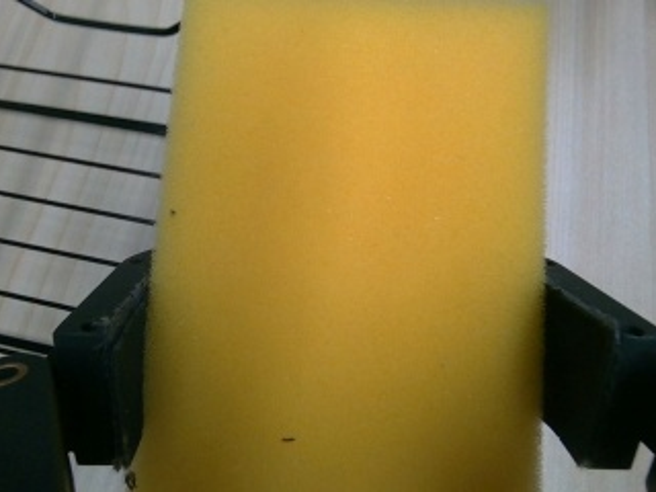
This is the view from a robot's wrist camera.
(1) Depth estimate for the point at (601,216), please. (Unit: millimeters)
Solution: The point at (601,216) sits about 199 mm away.
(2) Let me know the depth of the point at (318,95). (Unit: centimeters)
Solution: Its depth is about 7.2 cm.
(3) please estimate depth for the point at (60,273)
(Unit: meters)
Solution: Roughly 0.180 m.
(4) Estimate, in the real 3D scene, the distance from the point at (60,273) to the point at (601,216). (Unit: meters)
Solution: approx 0.233 m
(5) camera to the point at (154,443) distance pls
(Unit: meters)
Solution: Roughly 0.073 m.
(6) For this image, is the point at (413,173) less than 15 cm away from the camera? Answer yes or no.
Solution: yes
